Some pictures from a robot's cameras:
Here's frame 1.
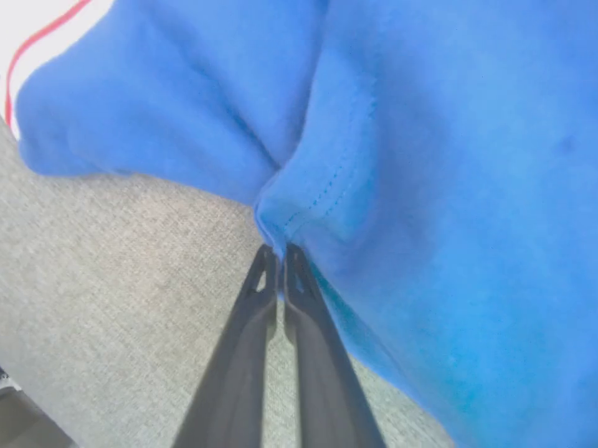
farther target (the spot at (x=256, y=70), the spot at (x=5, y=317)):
The spot at (x=5, y=317).
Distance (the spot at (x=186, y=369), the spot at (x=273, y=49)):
126 millimeters.
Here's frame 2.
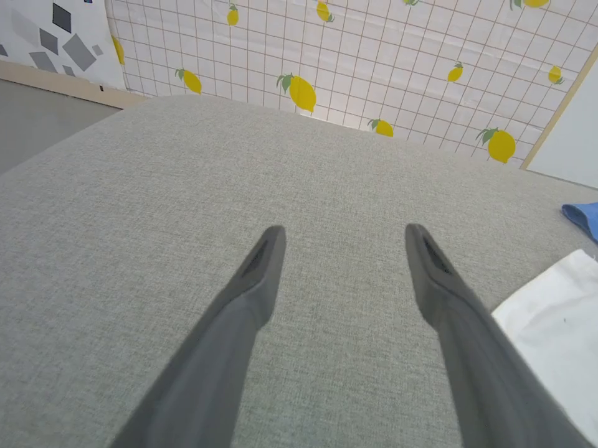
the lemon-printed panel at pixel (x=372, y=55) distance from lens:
718 millimeters.
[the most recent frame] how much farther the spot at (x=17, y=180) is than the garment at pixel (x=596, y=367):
97 millimeters.
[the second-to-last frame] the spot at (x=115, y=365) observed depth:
127 millimeters.
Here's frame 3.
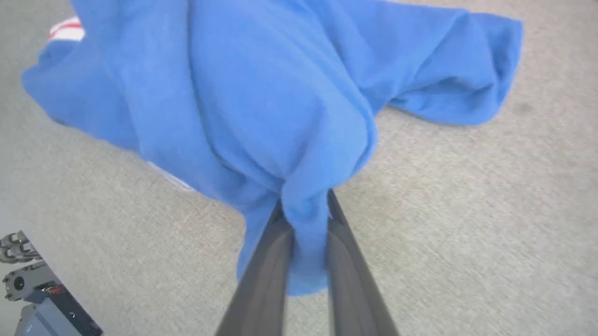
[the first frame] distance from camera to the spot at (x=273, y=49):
96 millimeters.
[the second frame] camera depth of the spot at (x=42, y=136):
898 millimeters.
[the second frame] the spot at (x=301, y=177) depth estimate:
264 millimeters.
